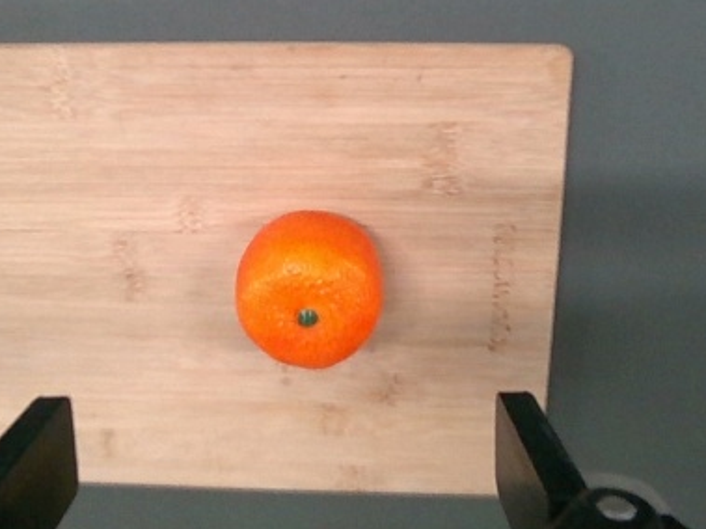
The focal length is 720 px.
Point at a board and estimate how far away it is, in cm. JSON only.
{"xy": [90, 187], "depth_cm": 35.7}
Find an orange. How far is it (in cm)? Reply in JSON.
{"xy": [310, 272], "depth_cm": 30.6}
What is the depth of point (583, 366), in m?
0.379
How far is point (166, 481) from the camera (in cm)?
39.7
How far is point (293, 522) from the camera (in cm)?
41.1
